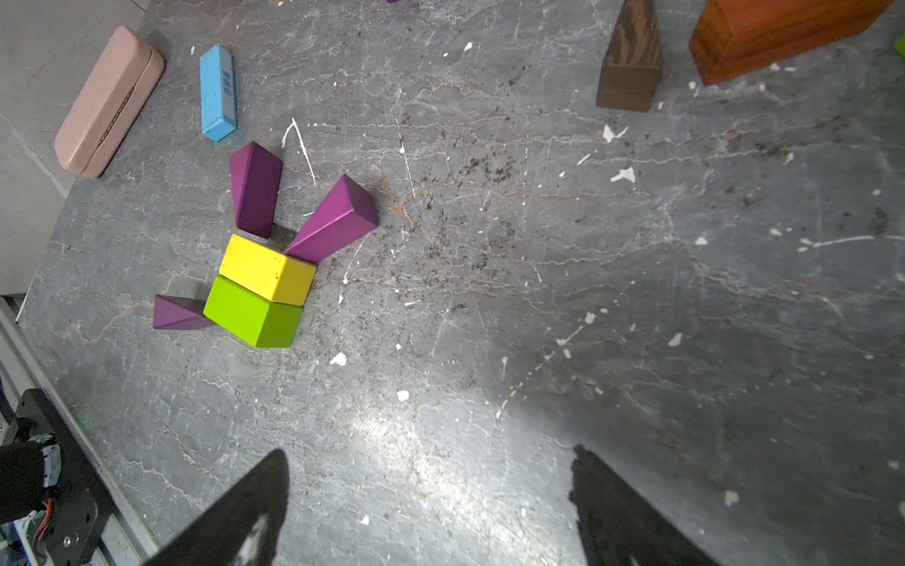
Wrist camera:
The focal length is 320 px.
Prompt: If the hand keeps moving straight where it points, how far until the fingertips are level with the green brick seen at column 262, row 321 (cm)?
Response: 11.0 cm

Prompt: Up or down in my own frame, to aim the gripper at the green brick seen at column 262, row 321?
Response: down

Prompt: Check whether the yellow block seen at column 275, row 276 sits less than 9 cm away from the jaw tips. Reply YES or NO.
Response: NO

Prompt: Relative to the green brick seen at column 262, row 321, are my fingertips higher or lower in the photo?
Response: lower

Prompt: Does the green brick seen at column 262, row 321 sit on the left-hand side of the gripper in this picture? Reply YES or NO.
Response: YES

